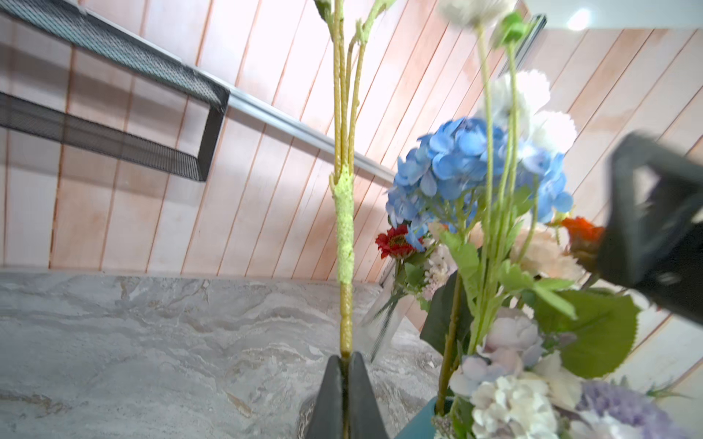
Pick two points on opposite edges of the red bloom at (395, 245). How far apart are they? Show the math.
Physical span ≈ 7.1 cm
Opposite edges: (388, 229), (401, 260)
Span in the image = √((401 − 388)² + (260 − 229)²) = 34 px
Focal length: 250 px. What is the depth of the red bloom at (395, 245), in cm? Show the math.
Distance = focal length × physical span ÷ span in the image = 250 × 7.1 ÷ 34 = 52.2 cm
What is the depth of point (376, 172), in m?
0.685
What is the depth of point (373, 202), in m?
0.796
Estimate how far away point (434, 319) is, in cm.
30.6
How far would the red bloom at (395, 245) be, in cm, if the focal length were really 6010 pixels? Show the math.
Distance = focal length × physical span ÷ span in the image = 6010 × 7.1 ÷ 34 = 1255.0 cm
